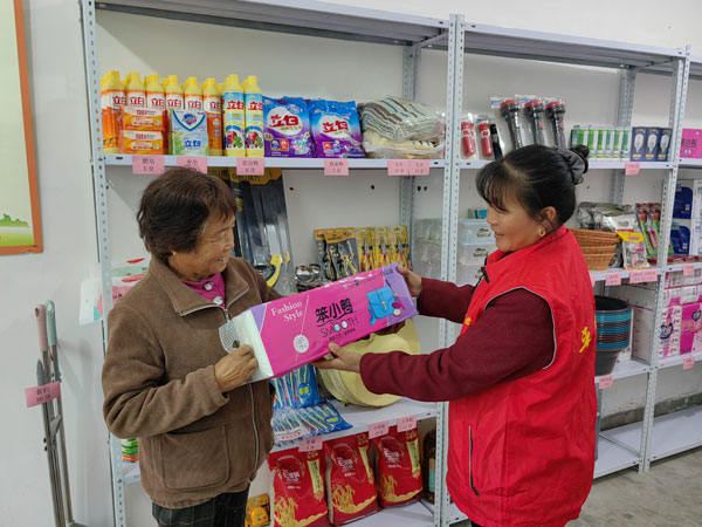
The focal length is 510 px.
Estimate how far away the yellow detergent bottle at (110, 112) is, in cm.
169.3
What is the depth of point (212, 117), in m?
1.83
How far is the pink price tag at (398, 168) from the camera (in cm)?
209.4
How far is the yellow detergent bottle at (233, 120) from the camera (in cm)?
182.2
